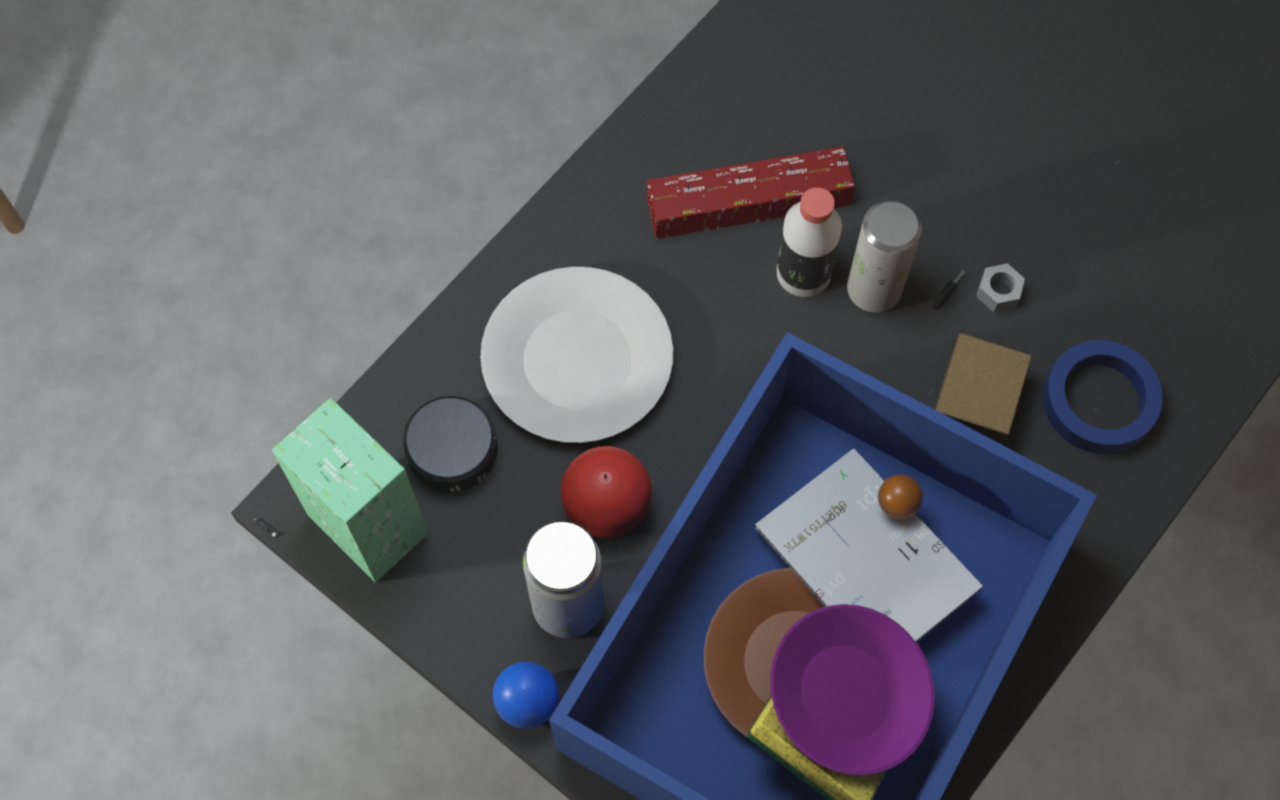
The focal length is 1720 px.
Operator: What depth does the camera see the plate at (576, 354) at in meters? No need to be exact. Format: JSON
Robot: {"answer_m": 1.6}
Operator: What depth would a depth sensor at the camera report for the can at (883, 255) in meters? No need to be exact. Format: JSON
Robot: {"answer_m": 1.5}
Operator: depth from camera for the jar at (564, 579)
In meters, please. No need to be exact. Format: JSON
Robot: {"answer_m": 1.4}
